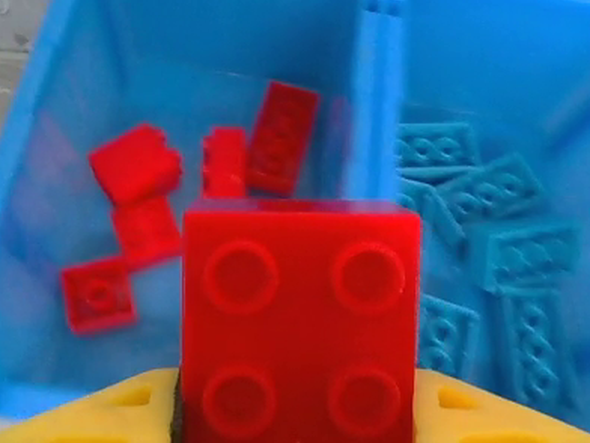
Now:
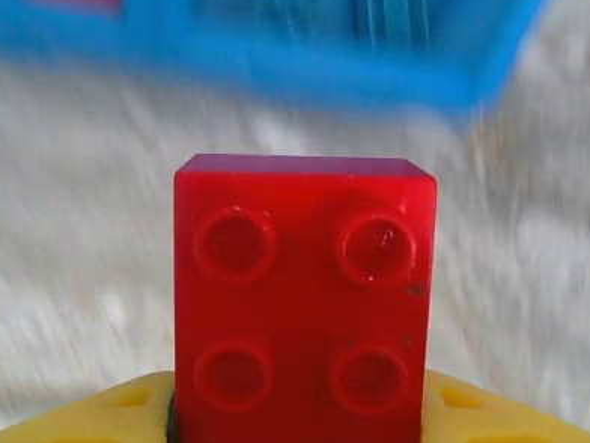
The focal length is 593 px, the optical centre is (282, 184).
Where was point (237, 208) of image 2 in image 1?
moved
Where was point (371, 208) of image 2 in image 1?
moved
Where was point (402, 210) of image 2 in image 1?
moved
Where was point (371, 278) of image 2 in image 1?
moved
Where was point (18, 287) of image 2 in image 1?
out of view
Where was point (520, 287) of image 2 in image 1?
out of view
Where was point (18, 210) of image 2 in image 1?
out of view
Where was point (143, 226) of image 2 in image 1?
out of view
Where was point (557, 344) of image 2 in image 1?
out of view
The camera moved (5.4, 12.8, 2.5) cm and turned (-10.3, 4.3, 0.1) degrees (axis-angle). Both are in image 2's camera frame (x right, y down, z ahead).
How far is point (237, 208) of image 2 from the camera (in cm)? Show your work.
In image 1: it moved, so can't triangulate
Estimated depth ≈ 6.6 cm
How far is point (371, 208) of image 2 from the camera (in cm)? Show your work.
In image 1: it moved, so can't triangulate
Estimated depth ≈ 6.6 cm
